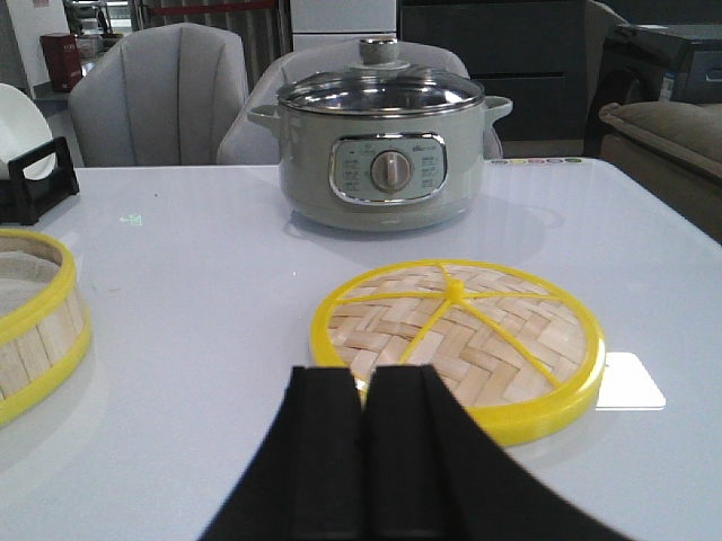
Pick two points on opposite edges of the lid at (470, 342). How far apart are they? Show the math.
Physical size ≈ 21.2 cm
Edges: (333, 293), (598, 388)
Size in the image = √((598 - 333)² + (388 - 293)²) = 282 px
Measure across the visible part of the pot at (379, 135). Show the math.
Physical size ≈ 20.6 cm
Edges: (325, 224), (409, 64)
Size in the image = √((409 - 325)² + (224 - 64)²) = 181 px
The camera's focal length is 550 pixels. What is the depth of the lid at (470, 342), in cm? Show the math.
Distance = focal length · physical size / size in the image = 550 · 21.2 / 282 = 41.3 cm
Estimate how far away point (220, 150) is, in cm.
94.3
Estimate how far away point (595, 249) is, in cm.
58.9
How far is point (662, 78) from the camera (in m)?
1.734
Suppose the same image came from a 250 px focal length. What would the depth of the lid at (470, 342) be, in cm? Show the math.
Distance = focal length · physical size / size in the image = 250 · 21.2 / 282 = 18.8 cm
